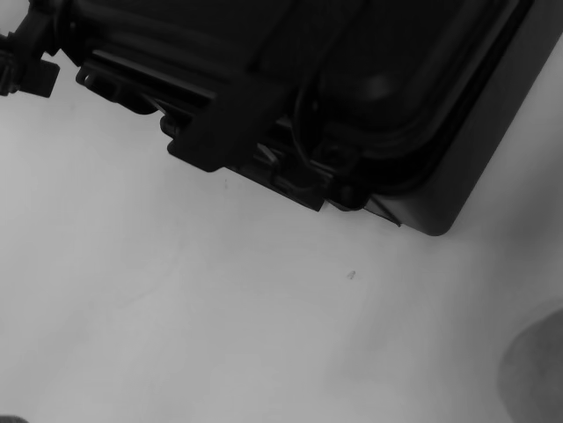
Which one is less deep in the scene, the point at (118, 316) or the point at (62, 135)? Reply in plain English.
Looks like the point at (118, 316).
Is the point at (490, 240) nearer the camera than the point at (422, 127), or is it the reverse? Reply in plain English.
The closer one is the point at (422, 127).
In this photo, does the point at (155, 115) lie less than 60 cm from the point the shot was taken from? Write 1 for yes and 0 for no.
1
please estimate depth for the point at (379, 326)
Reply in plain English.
Roughly 30.8 cm.
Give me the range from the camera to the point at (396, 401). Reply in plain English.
The point at (396, 401) sits about 29.6 cm away.
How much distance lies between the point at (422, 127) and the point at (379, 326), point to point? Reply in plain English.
15.6 cm
